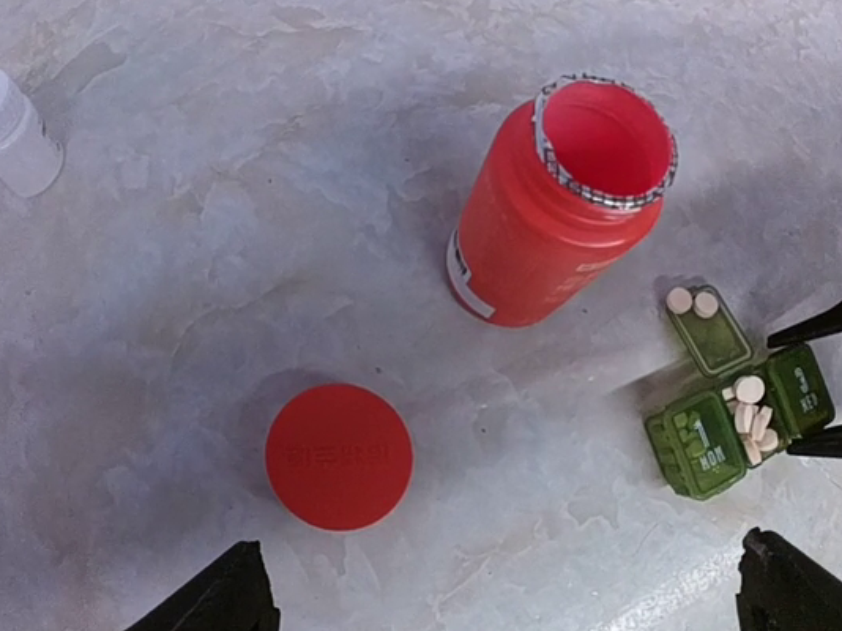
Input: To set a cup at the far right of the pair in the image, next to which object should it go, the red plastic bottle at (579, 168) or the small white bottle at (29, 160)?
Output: The red plastic bottle
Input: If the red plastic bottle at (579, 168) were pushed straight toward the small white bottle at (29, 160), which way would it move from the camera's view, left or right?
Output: Left
